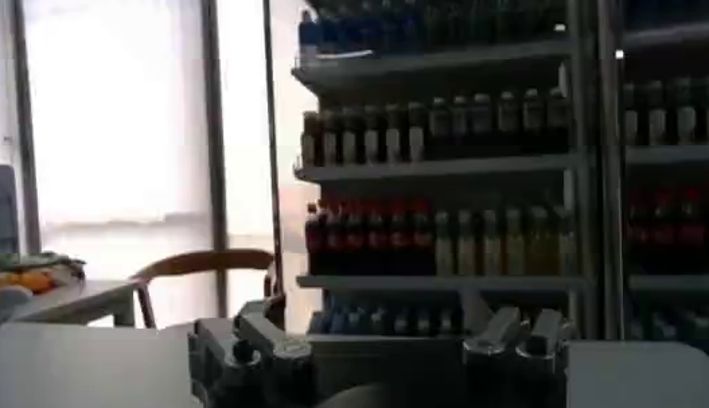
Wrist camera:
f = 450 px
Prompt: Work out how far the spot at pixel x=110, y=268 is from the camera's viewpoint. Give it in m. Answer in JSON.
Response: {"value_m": 2.48}

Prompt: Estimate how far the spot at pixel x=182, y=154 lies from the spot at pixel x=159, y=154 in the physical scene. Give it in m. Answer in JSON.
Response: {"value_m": 0.14}

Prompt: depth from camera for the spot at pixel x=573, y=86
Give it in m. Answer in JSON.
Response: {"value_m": 1.32}

